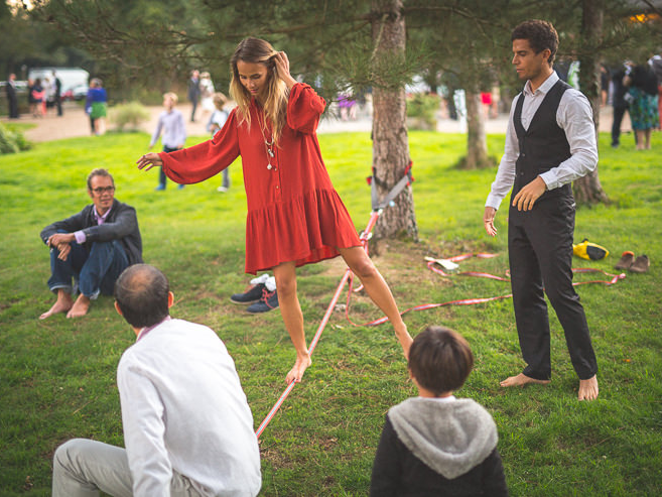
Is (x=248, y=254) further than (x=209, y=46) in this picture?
No

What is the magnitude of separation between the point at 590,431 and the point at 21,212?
10.4 m

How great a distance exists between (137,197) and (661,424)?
32.8 ft

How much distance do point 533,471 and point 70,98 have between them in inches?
1331

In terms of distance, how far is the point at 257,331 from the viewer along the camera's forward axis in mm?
4717

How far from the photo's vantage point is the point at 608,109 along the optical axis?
19.3 m

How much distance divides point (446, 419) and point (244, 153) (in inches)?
85.0

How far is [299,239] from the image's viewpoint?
3.34 m

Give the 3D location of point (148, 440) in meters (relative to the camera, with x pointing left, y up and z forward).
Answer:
(0.55, -0.58, 1.78)

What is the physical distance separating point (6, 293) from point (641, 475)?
5.79 meters

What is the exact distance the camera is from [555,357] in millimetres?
3861

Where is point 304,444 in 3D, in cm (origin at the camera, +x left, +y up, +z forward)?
(14, -104, 313)

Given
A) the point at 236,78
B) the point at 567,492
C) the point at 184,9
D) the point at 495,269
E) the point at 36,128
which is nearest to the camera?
the point at 567,492

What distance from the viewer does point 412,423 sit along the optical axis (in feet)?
5.82

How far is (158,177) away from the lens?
40.7 feet

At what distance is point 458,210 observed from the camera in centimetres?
841

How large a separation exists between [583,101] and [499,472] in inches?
77.8

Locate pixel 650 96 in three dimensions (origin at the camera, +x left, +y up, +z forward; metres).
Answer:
(-5.97, 2.84, 10.97)

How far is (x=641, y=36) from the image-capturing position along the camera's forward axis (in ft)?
17.5

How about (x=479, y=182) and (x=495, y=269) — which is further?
(x=479, y=182)

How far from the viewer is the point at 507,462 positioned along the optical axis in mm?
2821

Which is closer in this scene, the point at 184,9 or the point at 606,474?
the point at 606,474

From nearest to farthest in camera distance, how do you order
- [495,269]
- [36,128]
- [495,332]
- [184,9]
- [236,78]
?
[236,78] → [495,332] → [495,269] → [36,128] → [184,9]
